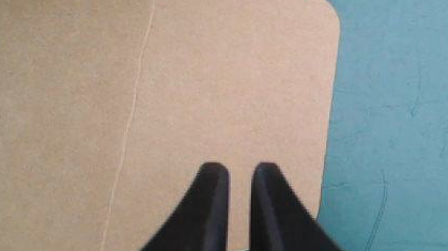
How far must the arm move sideways so the gripper is aligned with the box at (21, 44)? Round it.
=> Probably 11 centimeters to the left.
tool tip to the bare cover at (234, 76), distance please
Round it.
=> Distance is 15 centimeters.
Forward gap along the gripper's axis between gripper tips and the box at (21, 44)? Round it.
=> Approx. 17 centimeters.
